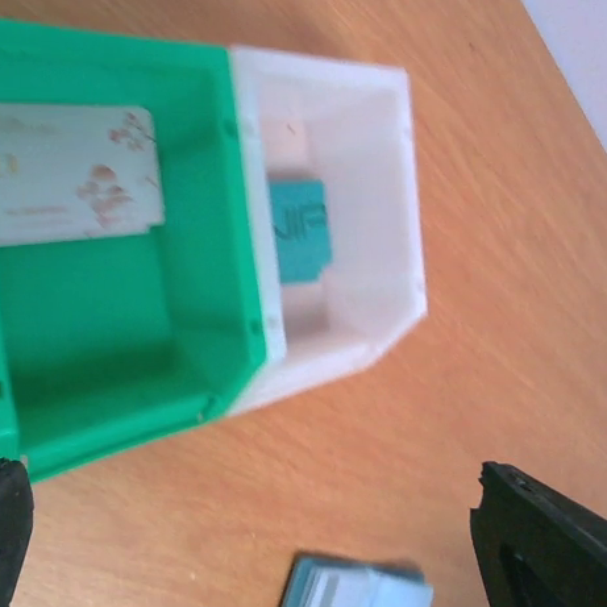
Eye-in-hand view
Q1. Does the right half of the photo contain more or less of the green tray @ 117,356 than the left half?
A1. Less

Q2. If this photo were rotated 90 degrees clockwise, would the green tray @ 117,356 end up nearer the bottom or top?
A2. Top

